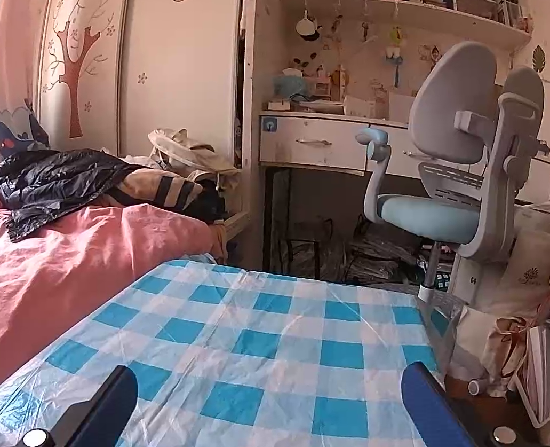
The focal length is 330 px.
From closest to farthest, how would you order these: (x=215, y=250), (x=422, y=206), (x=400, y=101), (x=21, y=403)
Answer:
(x=21, y=403)
(x=422, y=206)
(x=215, y=250)
(x=400, y=101)

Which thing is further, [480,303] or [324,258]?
[324,258]

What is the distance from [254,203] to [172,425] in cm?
110.3

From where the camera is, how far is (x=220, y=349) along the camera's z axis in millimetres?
390

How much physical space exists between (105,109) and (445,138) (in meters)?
1.415

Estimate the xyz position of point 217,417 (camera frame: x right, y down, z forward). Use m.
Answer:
(-0.056, 0.186, 0.276)

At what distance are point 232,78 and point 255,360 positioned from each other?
1.138m

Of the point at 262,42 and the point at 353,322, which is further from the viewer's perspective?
the point at 262,42

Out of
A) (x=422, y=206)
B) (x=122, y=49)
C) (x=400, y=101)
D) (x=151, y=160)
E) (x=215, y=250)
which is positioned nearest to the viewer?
(x=422, y=206)

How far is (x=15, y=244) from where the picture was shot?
21.94 inches

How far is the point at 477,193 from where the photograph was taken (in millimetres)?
671

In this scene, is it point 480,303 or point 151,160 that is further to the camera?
point 151,160

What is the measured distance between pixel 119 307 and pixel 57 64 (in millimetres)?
1662

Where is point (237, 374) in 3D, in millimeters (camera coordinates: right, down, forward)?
(-43, 171, 346)

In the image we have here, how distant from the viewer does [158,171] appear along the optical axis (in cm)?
90.4

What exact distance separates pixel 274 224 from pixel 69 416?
4.836ft

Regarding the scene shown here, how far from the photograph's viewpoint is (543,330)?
64.2cm

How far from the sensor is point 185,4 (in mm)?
1180

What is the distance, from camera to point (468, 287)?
1.070 metres

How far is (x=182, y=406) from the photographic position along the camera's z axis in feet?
0.937

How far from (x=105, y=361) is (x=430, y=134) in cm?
77.3

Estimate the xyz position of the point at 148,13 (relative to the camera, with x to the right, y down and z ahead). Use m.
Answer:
(-0.566, -1.009, 1.223)

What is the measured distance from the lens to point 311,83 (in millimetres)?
1460
